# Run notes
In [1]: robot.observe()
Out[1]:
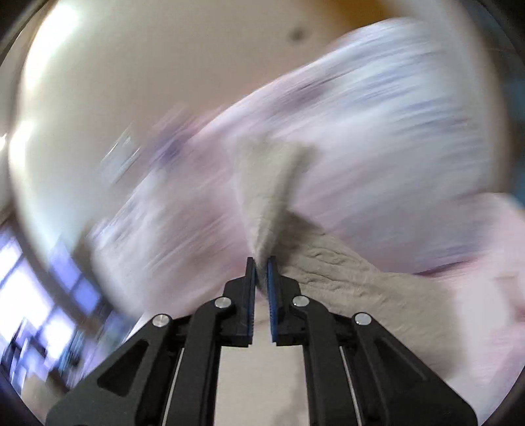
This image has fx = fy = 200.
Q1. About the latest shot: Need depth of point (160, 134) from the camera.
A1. 36.2 cm

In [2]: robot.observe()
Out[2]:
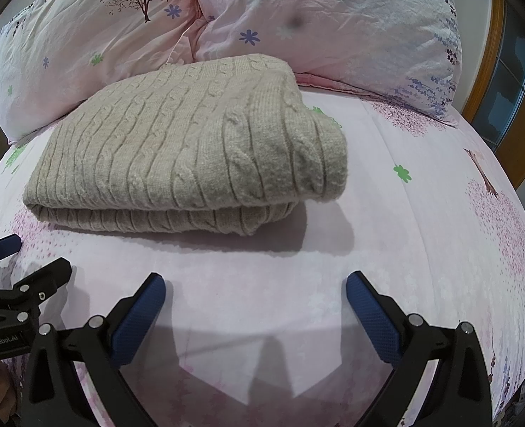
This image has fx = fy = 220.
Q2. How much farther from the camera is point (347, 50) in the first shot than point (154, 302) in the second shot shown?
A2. 10.2 cm

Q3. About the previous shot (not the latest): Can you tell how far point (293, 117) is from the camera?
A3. 25.1 cm

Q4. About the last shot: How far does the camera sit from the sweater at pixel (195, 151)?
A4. 9.0 cm

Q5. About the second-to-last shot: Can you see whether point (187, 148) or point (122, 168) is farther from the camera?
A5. point (122, 168)

